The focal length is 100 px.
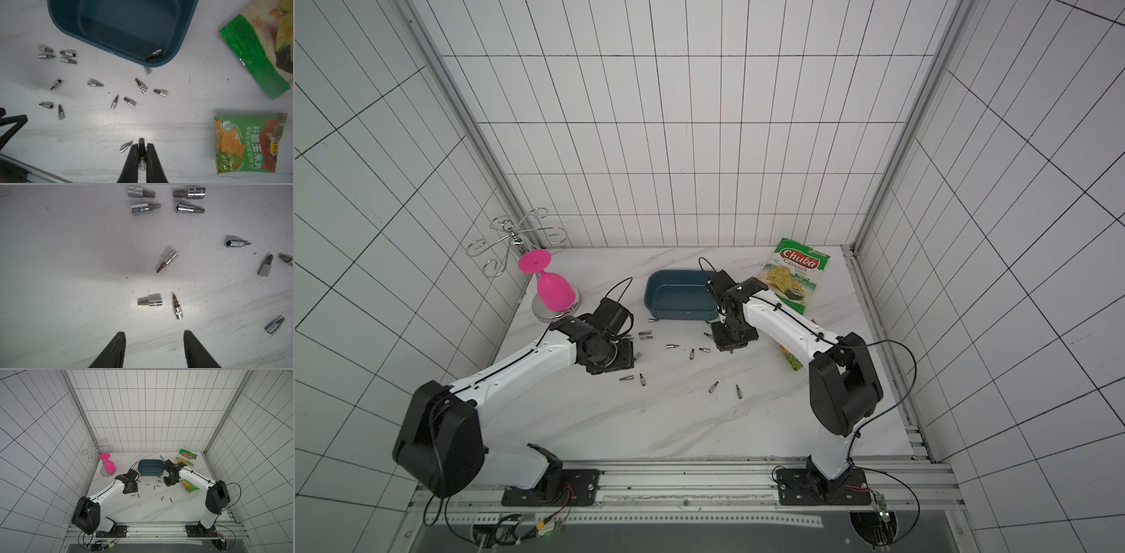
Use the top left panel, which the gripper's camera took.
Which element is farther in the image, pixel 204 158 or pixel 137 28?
pixel 204 158

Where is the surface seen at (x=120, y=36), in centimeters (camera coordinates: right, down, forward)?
(-5.4, -11.9, 23.7)

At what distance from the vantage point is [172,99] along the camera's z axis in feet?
0.818

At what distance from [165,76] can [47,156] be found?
0.393 meters

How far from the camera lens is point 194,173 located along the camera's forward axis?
0.885 feet

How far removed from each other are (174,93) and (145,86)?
0.231 feet

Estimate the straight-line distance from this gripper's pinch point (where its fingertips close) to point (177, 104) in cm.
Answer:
17.7

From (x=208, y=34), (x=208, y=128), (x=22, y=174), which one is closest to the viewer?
(x=208, y=34)

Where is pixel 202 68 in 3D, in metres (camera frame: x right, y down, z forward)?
(0.136, -0.049, 0.236)

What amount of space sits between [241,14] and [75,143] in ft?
1.578

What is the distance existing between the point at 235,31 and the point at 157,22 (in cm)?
16.0

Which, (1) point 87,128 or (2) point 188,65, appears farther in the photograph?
(1) point 87,128

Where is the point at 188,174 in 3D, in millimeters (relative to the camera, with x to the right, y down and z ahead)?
(119, 205, 271)

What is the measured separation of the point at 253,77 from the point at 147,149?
0.961ft

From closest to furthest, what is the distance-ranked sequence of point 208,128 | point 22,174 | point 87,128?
1. point 208,128
2. point 87,128
3. point 22,174

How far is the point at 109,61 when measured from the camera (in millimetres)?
249

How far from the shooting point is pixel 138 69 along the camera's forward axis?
24.6 centimetres

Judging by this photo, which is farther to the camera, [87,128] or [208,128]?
[87,128]

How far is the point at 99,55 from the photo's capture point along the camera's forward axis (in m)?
0.249

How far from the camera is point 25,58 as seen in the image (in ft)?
0.861

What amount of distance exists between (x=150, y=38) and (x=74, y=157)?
36.0cm

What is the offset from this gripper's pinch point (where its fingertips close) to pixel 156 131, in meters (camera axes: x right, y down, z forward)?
(0.033, 0.045, 0.167)

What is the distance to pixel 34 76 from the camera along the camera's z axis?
267 mm

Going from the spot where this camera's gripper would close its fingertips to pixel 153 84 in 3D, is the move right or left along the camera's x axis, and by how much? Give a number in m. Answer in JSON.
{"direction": "right", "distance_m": 0.023}

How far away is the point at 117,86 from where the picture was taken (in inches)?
10.05

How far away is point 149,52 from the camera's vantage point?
0.237 metres

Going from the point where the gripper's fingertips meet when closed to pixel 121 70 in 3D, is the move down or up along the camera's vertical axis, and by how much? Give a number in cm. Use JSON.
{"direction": "up", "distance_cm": 9.8}
